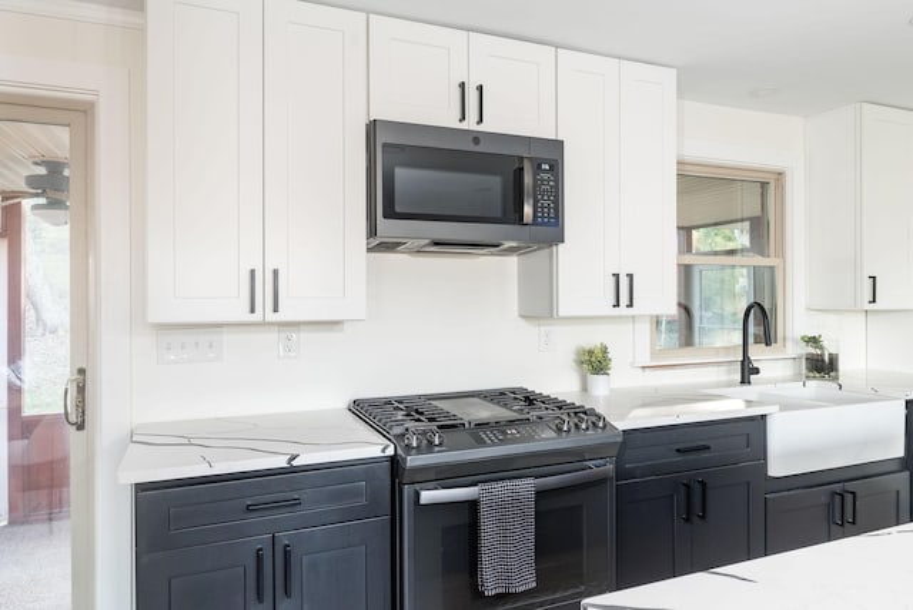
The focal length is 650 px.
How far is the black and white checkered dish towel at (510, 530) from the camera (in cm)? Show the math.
Endpoints: (507, 480), (508, 594)
Real size ~ 35.3 cm
Size in the image = sqrt((508 - 507)**2 + (594 - 480)**2) = 114 px
Depth = focal length * real size / size in the image = 650 * 35.3 / 114 = 201.3 cm
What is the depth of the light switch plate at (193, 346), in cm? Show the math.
Endpoints: (156, 346), (223, 345)
Real size ~ 24.4 cm
Size in the image = sqrt((223 - 156)**2 + (346 - 345)**2) = 67 px
Depth = focal length * real size / size in the image = 650 * 24.4 / 67 = 236.7 cm
